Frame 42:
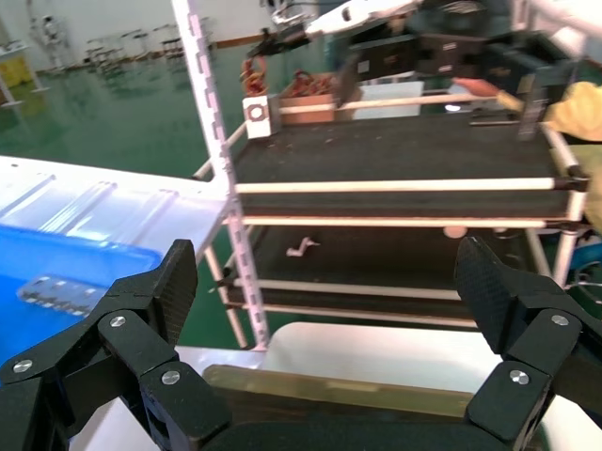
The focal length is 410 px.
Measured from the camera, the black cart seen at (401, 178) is 3.9 feet away.
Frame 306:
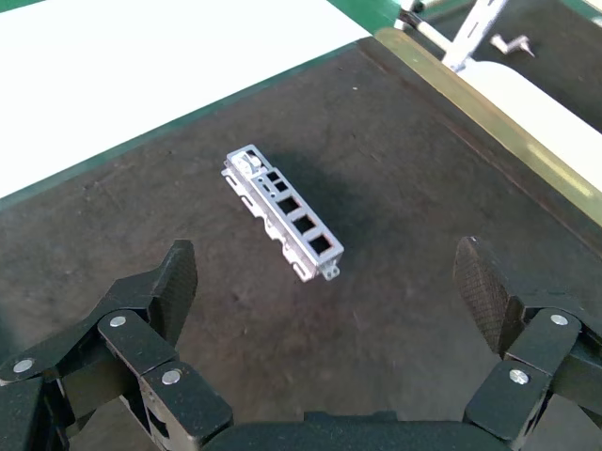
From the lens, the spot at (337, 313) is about 0.8 feet away.
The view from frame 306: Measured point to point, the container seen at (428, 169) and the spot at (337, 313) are 0.5 feet apart.
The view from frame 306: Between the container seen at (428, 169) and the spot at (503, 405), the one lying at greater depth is the container seen at (428, 169).
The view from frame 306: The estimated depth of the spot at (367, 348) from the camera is 0.8 feet.
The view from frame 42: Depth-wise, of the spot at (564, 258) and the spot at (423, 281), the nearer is the spot at (564, 258).
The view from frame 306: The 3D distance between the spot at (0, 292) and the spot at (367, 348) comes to 0.7 feet.
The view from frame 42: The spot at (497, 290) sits 0.4 feet from the camera.
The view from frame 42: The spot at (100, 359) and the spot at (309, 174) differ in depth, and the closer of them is the spot at (100, 359).
